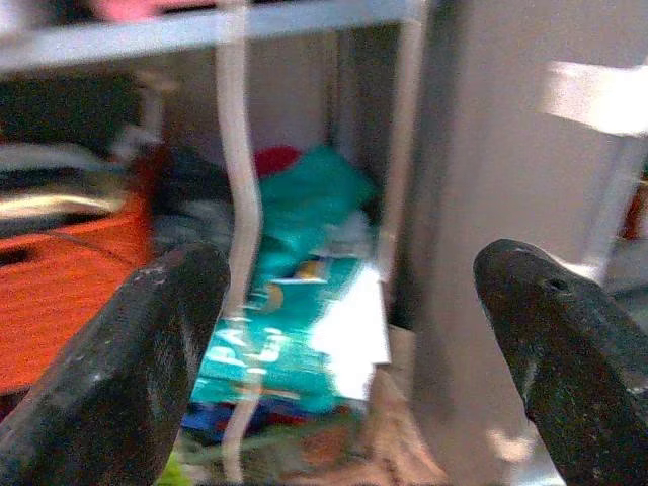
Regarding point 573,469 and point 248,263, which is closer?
point 573,469

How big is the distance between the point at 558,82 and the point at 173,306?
0.292 metres

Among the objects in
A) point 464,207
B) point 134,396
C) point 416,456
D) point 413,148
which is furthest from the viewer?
point 416,456

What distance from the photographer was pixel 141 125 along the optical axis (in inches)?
19.93

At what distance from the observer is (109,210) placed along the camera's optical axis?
15.21 inches

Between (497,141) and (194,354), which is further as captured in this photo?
(497,141)

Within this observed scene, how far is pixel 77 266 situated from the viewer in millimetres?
376

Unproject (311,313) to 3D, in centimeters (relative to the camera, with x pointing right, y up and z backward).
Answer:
(-1.8, -8.7, -49.2)

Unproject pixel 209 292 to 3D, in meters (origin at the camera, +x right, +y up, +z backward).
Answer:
(-0.026, -0.011, -0.089)

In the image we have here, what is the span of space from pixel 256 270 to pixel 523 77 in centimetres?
35.9

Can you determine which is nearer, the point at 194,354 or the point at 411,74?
the point at 194,354

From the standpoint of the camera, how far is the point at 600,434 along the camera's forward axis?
5.9cm

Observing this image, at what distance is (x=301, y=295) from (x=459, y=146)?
25.7cm

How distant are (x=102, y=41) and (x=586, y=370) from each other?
1.218ft

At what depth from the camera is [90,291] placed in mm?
395

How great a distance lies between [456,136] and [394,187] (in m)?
0.086

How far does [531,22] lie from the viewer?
0.921ft

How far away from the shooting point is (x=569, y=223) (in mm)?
291

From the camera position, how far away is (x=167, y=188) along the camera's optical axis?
475 millimetres

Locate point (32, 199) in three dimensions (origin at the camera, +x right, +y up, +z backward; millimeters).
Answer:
(-273, 38, -376)

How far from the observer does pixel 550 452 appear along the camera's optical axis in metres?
0.071

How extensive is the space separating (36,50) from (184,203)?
0.199m

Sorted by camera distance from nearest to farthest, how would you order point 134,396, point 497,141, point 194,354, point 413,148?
point 134,396, point 194,354, point 497,141, point 413,148
